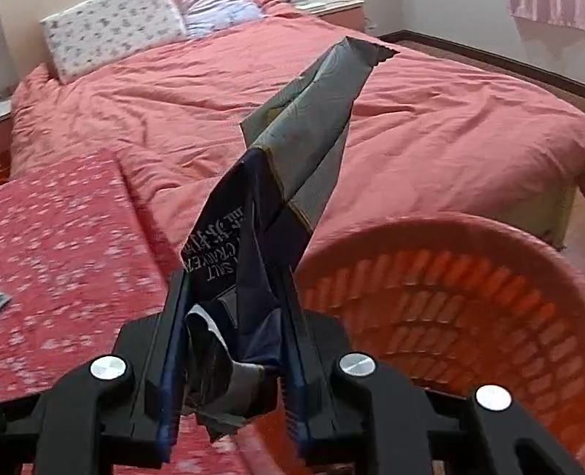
What's the z-distance of point (50, 151) from the camera (centimetres)? 119.0cm
Taking the orange basket located at (490, 301) as the closer one, how much farther is point (536, 36) (centimetres)? 171.4cm
How much extra depth does point (71, 119) have over point (7, 187) (centimetres)? 87.3cm
Roughly how far is point (188, 67) from point (71, 119) in the actual scene (centimetres)? 52.7cm
Figure out whether point (188, 67) or the desk located at (60, 250) is nearer the camera. the desk located at (60, 250)
Is point (487, 97) farther from the camera than point (129, 125), or is it the other way around? point (129, 125)
Distance, the orange basket located at (490, 301) to the desk located at (60, 250) (centimetres)? 39.0cm
Kindly provide the distance between point (129, 125) and point (50, 151). Measure in centimetres. 25.8cm
